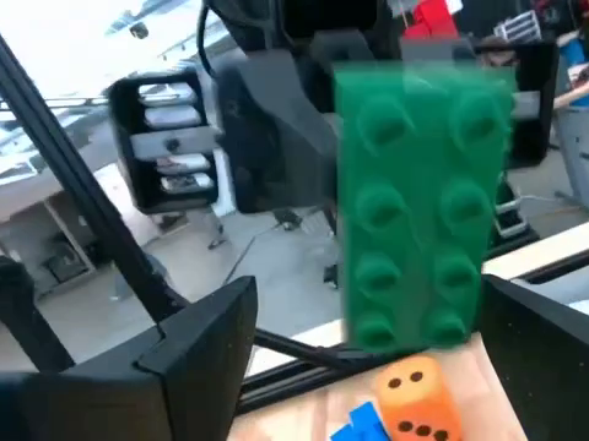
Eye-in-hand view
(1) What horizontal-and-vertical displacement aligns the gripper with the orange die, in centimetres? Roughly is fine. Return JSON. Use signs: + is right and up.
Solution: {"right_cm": 10, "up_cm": -30}
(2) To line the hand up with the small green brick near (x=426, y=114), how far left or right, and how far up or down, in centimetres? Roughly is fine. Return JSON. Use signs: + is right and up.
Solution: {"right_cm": 1, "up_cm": 5}
